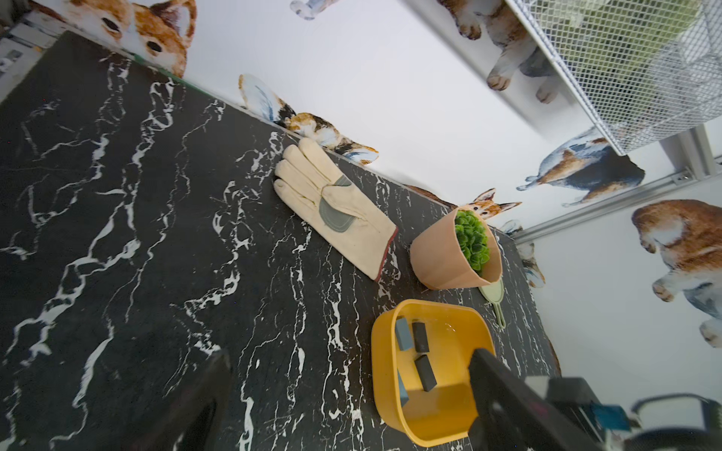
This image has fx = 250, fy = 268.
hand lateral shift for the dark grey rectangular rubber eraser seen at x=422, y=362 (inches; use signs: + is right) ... 4.5
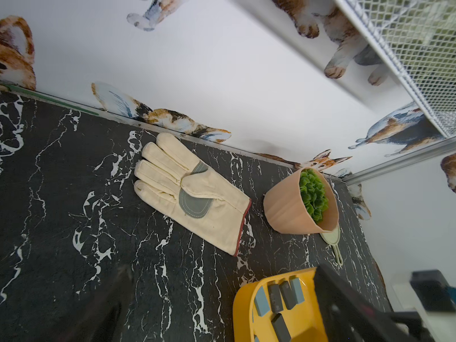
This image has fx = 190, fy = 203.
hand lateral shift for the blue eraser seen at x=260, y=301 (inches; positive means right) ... 2.6
